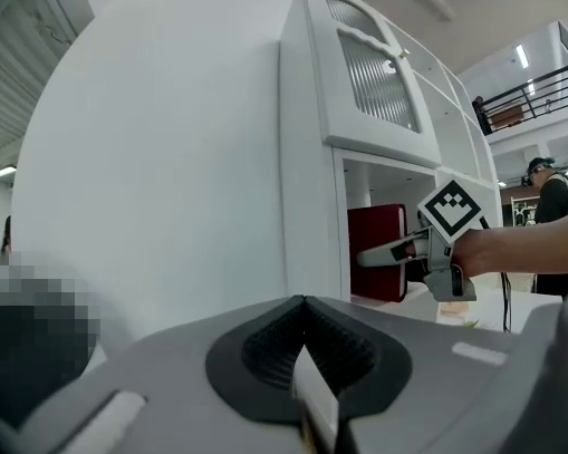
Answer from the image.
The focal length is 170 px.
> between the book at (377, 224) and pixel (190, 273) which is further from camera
pixel (190, 273)
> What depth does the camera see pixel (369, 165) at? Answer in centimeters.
24.4 cm
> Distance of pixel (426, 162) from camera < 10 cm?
no
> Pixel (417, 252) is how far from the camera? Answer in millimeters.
197 mm
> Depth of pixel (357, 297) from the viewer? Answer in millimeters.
287 mm
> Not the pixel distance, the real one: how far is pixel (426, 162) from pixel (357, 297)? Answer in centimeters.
30.5 cm
